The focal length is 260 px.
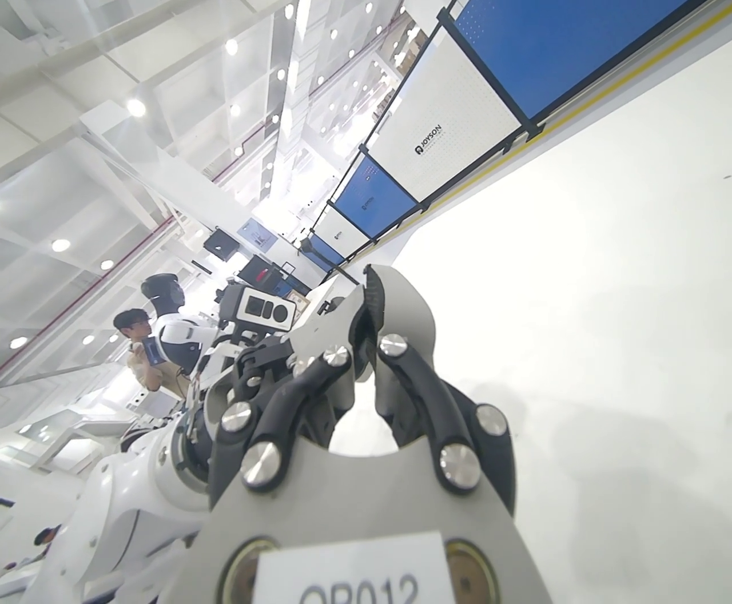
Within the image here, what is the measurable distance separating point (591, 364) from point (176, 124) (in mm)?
5108

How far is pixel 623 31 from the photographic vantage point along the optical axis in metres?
1.28

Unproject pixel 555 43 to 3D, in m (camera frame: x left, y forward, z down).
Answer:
(-0.973, 1.425, -1.342)

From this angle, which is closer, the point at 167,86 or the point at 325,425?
the point at 325,425

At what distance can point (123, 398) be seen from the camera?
4.03 meters

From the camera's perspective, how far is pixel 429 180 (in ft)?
7.94

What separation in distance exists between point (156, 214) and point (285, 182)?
2254 mm

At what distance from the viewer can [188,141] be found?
386.5cm

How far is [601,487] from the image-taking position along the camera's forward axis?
0.451 ft

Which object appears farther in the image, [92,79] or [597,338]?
[92,79]

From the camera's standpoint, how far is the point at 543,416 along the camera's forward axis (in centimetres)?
18.3

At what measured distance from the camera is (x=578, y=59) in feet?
4.67

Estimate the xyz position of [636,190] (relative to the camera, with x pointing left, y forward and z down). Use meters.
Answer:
(-0.238, 0.239, -0.087)

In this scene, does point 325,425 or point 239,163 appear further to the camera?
point 239,163

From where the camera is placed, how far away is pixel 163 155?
126.46 inches

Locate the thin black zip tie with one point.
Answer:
(328, 264)

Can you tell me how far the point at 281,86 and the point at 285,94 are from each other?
0.13 m

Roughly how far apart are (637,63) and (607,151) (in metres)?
1.71
